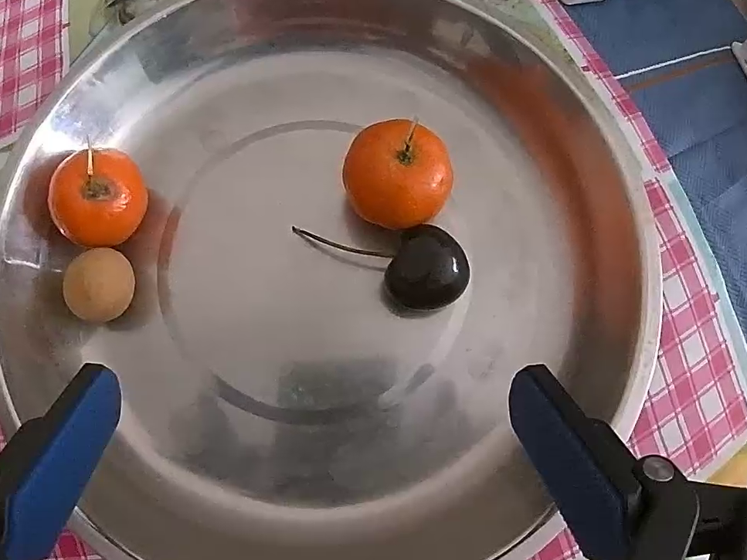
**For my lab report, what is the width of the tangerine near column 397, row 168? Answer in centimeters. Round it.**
4 centimetres

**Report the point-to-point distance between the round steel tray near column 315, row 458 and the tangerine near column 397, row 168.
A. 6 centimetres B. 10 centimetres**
B

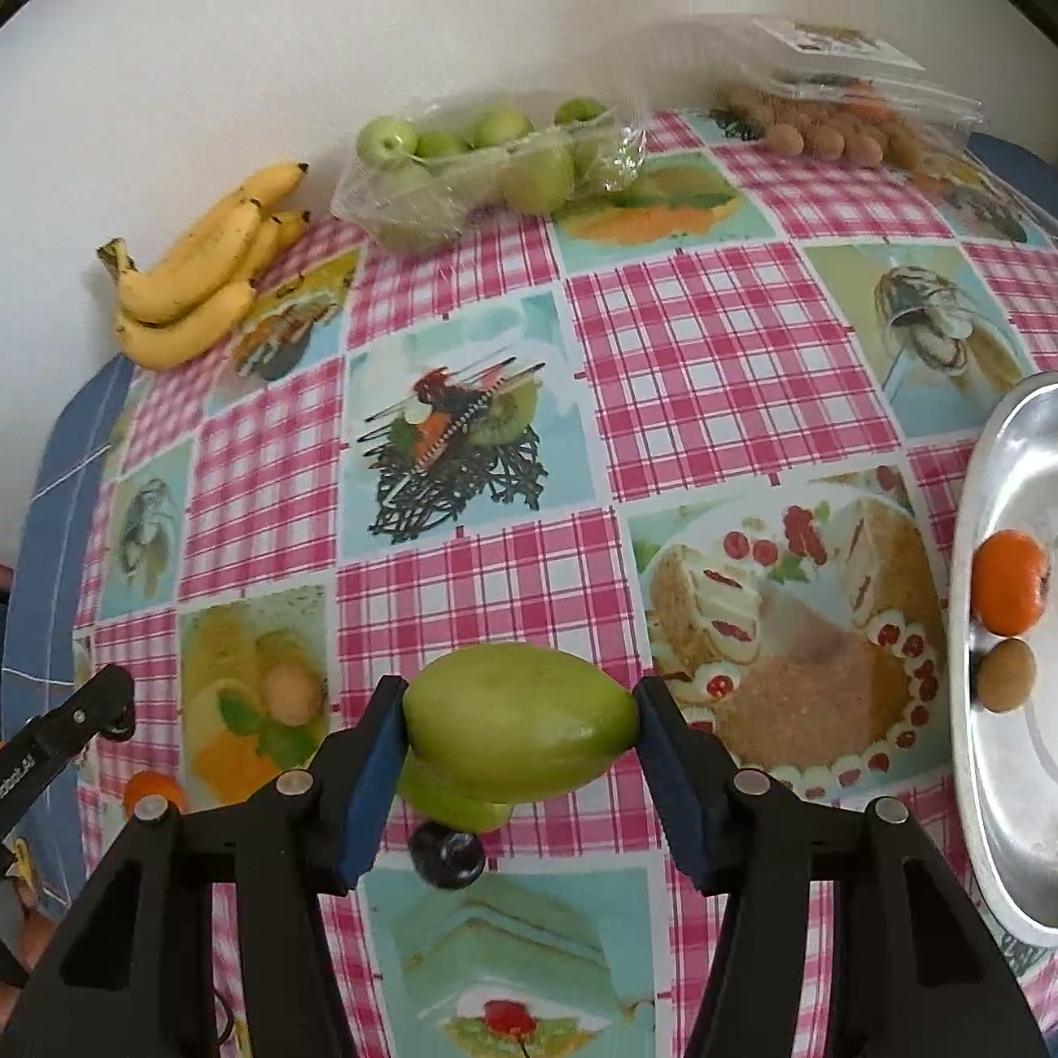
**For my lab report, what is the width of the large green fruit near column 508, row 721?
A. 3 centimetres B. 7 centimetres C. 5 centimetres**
C

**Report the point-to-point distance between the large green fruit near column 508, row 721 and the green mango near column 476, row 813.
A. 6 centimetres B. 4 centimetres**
A

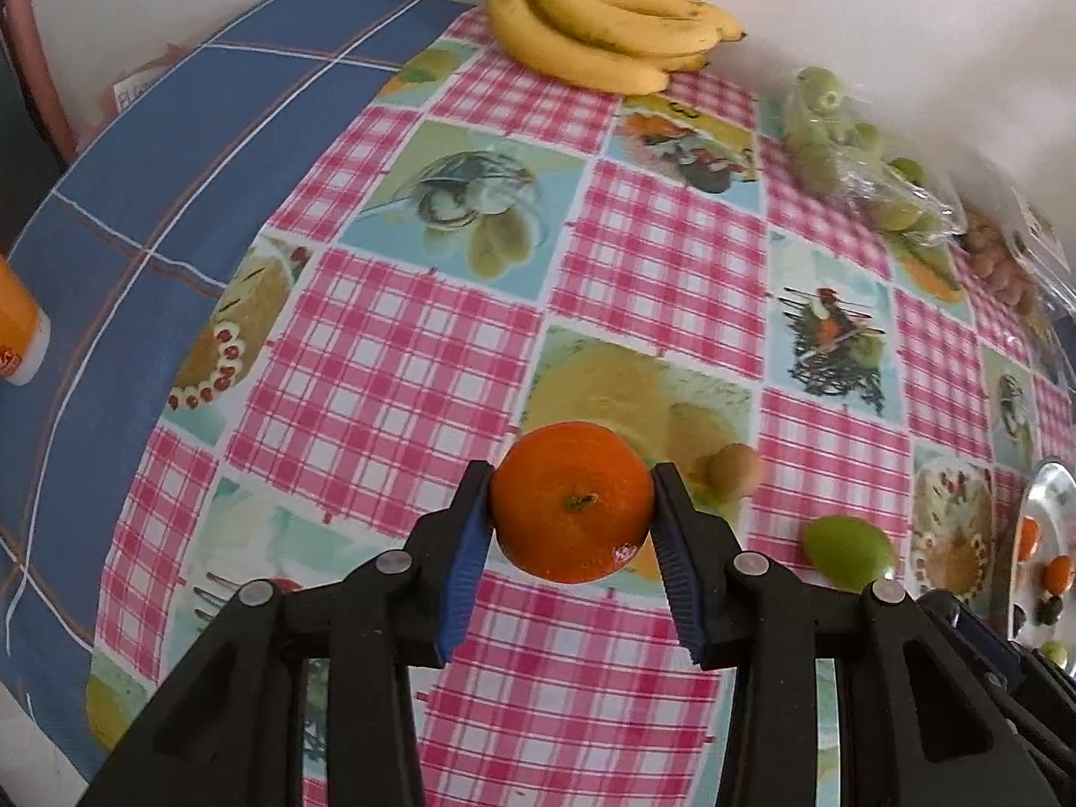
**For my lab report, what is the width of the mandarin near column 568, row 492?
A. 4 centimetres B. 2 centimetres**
A

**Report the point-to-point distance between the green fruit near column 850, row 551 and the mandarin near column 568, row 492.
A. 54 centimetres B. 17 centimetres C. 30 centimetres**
B

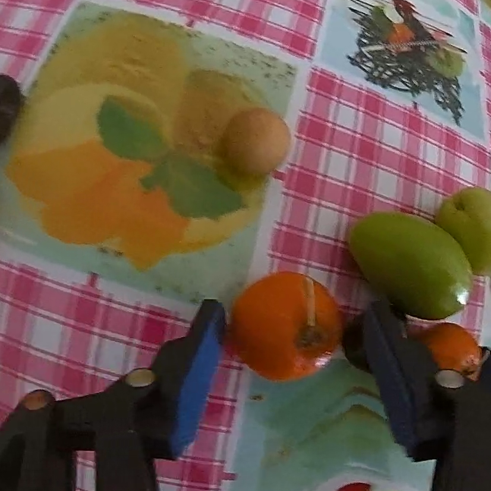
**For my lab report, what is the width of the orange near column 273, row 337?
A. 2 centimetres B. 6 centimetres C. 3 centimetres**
C

